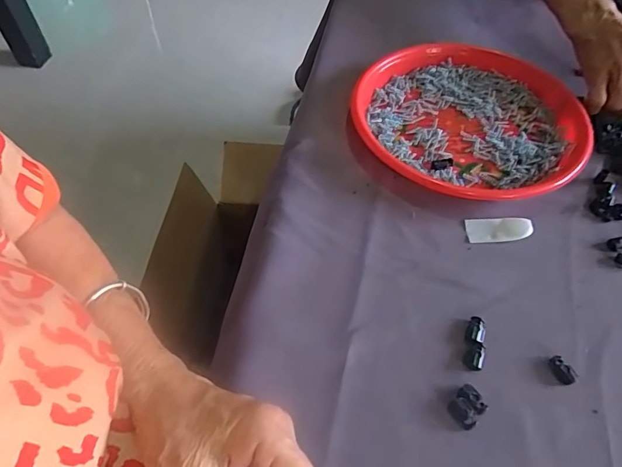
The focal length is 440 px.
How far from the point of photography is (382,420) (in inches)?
11.98

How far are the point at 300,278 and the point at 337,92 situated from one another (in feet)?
0.824

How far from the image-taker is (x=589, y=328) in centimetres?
35.1

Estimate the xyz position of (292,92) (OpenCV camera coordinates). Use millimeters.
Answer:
(-57, -424, 1337)

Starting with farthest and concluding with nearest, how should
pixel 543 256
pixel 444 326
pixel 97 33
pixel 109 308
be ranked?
pixel 97 33 → pixel 543 256 → pixel 444 326 → pixel 109 308

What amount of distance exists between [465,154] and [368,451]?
302 mm

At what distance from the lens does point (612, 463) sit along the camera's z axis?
0.294 meters

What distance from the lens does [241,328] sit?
35.3 cm

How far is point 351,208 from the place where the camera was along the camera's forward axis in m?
0.420

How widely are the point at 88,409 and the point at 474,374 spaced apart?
25.5 cm

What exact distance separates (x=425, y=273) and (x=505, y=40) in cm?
38.6

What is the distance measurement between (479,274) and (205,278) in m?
0.599

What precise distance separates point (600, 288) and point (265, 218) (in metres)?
0.295

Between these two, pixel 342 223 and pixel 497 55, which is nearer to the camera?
pixel 342 223

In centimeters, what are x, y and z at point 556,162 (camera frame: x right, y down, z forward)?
(23.7, -6.9, 42.9)

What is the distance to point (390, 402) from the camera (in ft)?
1.021

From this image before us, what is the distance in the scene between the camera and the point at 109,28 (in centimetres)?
187.5

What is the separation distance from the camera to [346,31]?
0.708 metres

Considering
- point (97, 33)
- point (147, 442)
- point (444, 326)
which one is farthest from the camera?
point (97, 33)

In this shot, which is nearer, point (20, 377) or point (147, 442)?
point (20, 377)

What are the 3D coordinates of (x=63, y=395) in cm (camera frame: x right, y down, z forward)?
(-11.3, 7.4, 20.3)

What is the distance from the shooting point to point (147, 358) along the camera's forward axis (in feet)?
0.816

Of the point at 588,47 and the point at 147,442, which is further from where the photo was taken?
the point at 588,47
